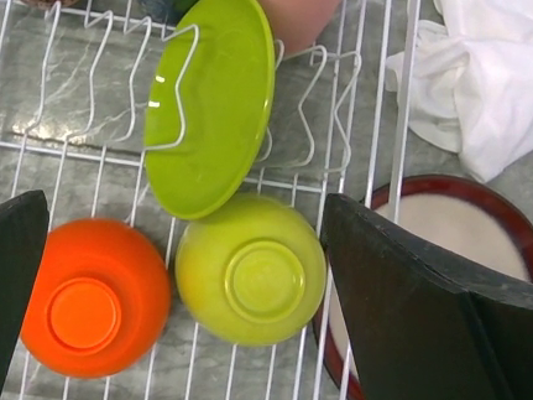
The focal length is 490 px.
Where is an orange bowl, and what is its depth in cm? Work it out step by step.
Pixel: (100, 295)
Edges: (78, 377), (122, 223)
Apparent size = √((122 - 78)² + (377 - 223)²) = 160 px
True size ≈ 10.4 cm
Depth = focal length · true size / apparent size = 490 · 10.4 / 160 = 31.9 cm
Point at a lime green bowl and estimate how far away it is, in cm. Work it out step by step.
Pixel: (249, 264)
Edges: (190, 311), (314, 233)
Apparent size = √((314 - 190)² + (311 - 233)²) = 146 px
True size ≈ 9.9 cm
Depth = focal length · true size / apparent size = 490 · 9.9 / 146 = 33.2 cm
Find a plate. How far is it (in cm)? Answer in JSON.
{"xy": [197, 173], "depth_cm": 31.4}
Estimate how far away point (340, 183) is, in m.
0.401
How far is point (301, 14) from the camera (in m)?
0.305
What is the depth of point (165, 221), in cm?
39.0
